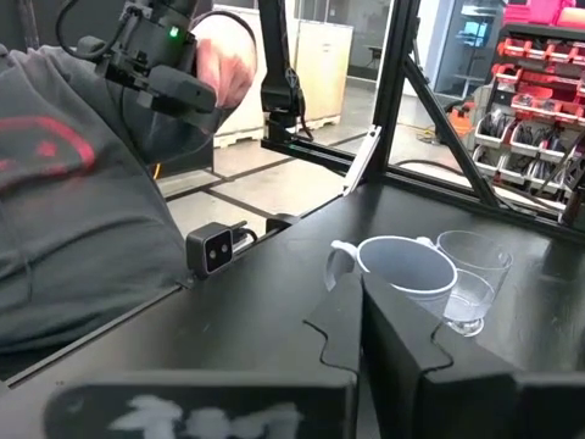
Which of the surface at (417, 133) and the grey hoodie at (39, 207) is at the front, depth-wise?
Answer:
The grey hoodie at (39, 207)
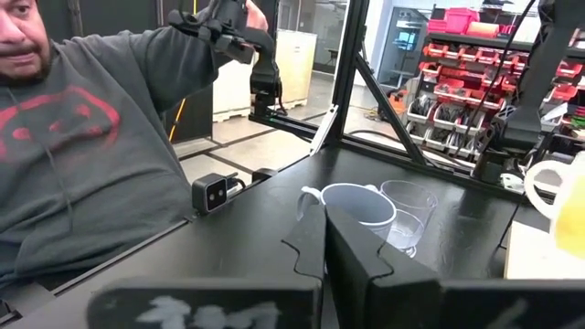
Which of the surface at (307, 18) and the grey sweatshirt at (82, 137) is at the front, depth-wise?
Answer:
The grey sweatshirt at (82, 137)
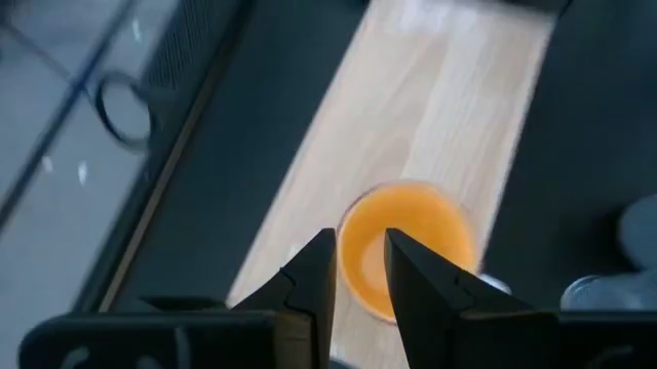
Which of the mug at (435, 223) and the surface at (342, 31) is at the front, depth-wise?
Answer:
The mug at (435, 223)
